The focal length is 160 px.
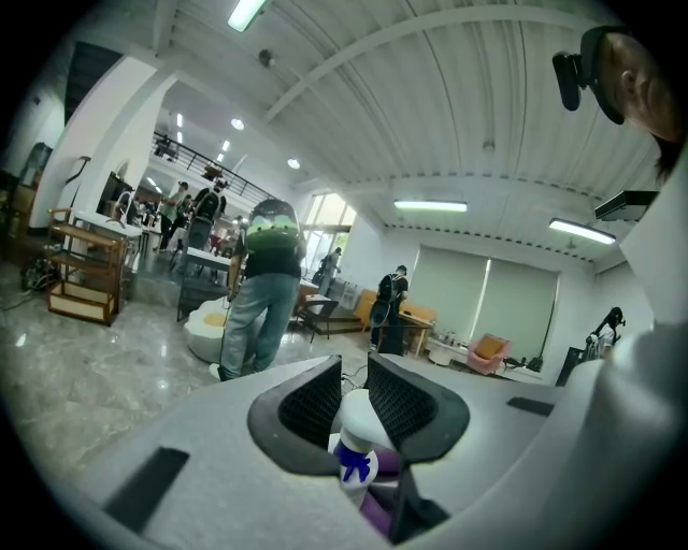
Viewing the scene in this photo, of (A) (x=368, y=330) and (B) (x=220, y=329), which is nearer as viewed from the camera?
(B) (x=220, y=329)

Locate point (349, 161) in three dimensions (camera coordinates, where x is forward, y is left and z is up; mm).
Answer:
(2437, 14, 1937)

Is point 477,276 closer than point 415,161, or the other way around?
point 415,161

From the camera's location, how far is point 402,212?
356.8cm

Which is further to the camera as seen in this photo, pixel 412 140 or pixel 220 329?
pixel 412 140

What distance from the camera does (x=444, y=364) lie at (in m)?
2.848

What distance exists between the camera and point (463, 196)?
221.0 cm

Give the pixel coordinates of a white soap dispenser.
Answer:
(358, 422)

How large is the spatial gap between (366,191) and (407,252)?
211.8 cm

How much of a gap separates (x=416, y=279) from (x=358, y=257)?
1.873 meters

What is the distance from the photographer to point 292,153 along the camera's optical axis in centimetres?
210.5

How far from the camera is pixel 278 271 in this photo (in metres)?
1.012

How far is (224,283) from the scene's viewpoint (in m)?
2.149

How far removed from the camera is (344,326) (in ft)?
10.290

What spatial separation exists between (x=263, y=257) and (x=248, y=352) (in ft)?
2.947

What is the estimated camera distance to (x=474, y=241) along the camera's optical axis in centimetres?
331.5

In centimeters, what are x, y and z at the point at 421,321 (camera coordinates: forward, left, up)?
(303.4, -142.0, -92.9)

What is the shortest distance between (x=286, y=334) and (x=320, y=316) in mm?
561
